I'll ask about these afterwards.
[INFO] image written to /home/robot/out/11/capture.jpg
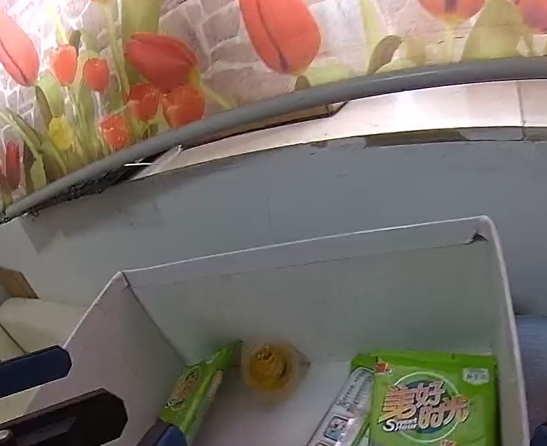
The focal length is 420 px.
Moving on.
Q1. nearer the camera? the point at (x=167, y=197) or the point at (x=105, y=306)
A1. the point at (x=105, y=306)

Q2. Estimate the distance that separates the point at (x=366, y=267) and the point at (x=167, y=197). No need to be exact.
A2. 356 millimeters

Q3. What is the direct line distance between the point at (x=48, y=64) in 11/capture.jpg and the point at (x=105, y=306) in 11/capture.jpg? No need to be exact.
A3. 335 millimeters

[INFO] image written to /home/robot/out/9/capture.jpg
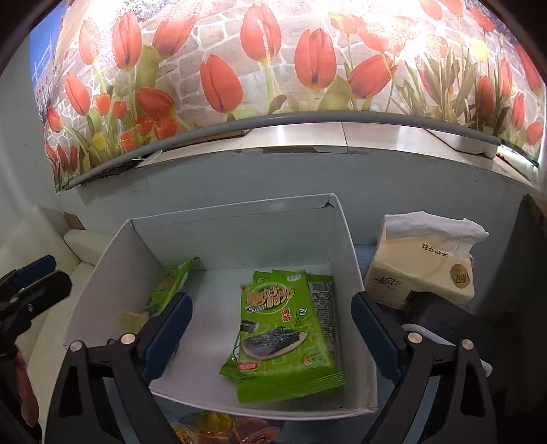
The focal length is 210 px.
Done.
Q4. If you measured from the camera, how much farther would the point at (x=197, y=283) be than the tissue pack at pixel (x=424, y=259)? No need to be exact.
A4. 125 millimeters

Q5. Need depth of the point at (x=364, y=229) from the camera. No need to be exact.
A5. 385 millimeters

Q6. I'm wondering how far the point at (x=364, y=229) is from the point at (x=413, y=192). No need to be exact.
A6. 122 millimeters

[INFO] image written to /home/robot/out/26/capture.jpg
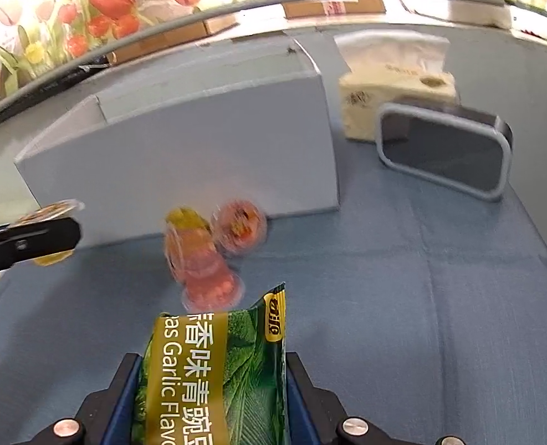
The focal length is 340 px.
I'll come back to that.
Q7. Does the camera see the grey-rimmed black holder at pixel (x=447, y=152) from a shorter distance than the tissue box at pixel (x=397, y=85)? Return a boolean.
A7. true

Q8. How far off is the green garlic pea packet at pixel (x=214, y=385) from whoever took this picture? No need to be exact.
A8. 95 millimeters

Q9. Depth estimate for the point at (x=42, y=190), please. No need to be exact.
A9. 274 millimeters

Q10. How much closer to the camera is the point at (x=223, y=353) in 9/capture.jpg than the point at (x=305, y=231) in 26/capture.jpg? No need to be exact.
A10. 61 millimeters

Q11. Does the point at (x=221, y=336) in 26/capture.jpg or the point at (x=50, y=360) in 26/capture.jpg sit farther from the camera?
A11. the point at (x=50, y=360) in 26/capture.jpg

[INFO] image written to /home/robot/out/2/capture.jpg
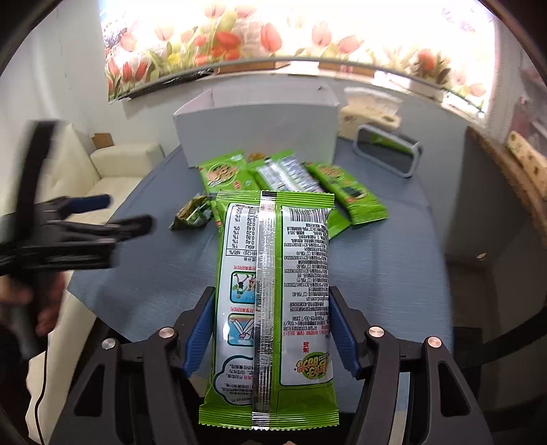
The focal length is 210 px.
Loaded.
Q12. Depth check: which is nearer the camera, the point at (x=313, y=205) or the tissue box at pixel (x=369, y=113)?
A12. the point at (x=313, y=205)

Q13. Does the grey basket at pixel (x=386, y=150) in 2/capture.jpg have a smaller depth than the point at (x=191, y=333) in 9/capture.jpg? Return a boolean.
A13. false

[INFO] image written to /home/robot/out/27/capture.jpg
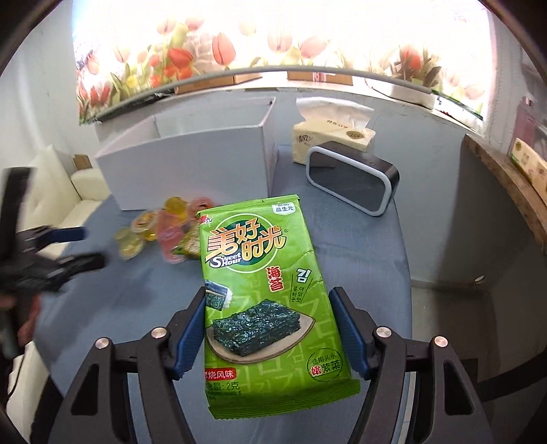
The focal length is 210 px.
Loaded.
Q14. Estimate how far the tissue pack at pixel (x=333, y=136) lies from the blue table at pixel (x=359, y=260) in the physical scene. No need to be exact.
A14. 201 millimeters

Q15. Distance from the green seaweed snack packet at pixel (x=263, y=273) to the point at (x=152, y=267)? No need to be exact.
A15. 191 millimeters

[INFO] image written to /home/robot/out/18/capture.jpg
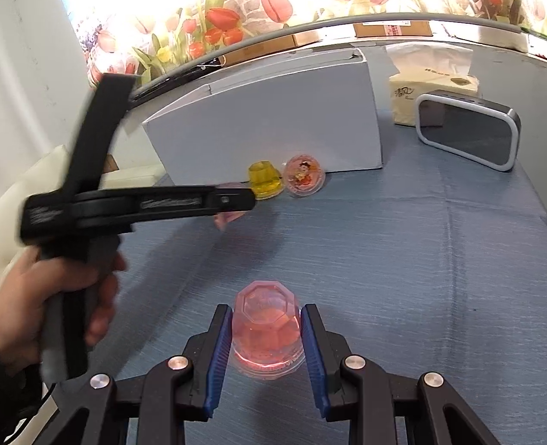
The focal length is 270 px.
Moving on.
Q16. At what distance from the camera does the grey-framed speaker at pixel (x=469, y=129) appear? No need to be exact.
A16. 228 millimeters

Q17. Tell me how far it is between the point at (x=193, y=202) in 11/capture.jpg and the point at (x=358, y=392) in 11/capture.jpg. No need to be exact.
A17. 337 millimeters

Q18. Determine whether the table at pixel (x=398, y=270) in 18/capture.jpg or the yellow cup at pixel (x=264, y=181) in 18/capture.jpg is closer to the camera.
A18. the table

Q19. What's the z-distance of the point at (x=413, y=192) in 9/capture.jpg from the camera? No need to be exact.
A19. 306 millimeters

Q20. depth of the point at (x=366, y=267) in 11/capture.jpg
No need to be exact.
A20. 255 millimeters

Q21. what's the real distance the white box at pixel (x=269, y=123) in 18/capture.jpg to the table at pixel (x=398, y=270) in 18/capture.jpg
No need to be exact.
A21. 196 millimeters

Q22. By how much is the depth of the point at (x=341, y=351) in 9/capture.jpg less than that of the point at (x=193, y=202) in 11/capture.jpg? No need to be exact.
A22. 325 millimeters

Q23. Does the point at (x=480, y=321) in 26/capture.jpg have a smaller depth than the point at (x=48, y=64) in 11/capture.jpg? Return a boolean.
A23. true

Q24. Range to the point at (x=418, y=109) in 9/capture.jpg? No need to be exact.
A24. 222 millimeters

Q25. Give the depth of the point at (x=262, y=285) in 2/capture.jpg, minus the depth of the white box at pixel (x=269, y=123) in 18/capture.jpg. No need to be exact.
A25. -168 millimeters

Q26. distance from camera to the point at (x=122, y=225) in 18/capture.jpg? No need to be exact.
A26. 130 millimeters

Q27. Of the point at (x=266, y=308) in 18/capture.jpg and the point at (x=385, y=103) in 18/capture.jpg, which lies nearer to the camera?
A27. the point at (x=266, y=308) in 18/capture.jpg

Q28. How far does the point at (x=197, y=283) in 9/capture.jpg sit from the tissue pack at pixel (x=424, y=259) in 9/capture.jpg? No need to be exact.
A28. 305 millimeters

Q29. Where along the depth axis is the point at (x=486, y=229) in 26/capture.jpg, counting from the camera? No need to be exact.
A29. 249 millimeters

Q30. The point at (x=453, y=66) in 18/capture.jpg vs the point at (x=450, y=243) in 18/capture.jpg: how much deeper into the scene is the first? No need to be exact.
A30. 89 millimeters

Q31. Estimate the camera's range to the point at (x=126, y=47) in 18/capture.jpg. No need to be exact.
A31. 571 millimeters

